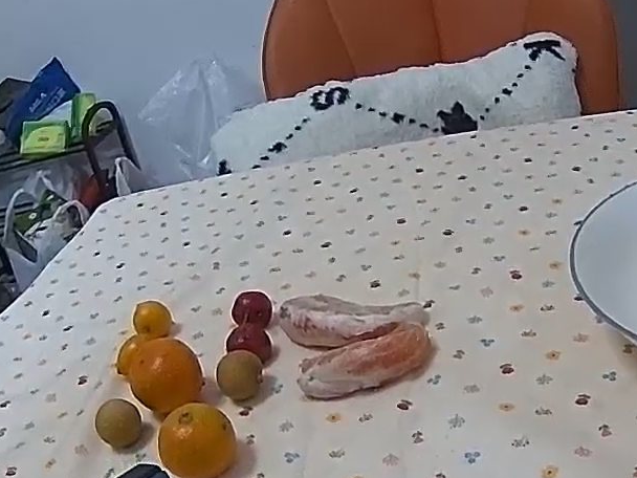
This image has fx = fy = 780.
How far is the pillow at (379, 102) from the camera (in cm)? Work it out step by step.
Actual size ≈ 46.4 cm
Edge pixels: (218, 128), (573, 72)
Apparent size = √((573 - 218)² + (128 - 72)²) = 359 px
Depth = focal length × actual size / apparent size = 780 × 46.4 / 359 = 100.8 cm
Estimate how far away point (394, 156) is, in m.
0.672
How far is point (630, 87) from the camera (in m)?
2.015
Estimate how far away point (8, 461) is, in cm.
39.2
